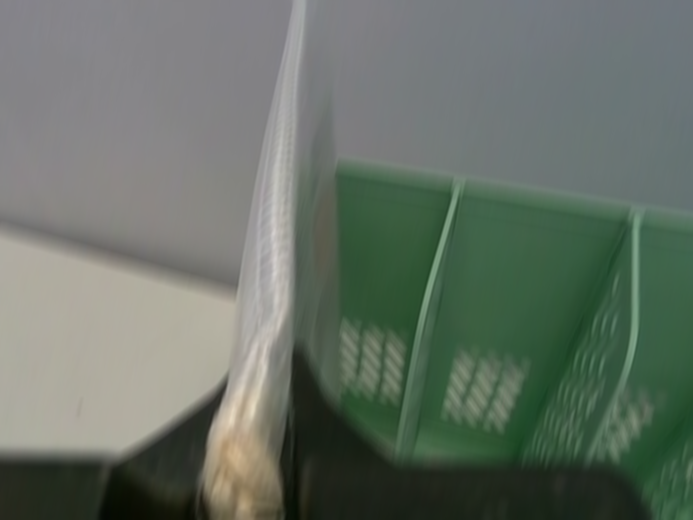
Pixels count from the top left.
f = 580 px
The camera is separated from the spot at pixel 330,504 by thirty-one millimetres.
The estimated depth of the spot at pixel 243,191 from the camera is five hundred eleven millimetres.
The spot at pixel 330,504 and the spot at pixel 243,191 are four hundred ninety-three millimetres apart.
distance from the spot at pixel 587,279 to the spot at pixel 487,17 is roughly one hundred fifty-eight millimetres
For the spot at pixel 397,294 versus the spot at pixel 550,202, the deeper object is the spot at pixel 397,294.
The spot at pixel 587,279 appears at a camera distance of three hundred three millimetres.
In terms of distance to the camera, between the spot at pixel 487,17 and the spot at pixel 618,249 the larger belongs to the spot at pixel 487,17.
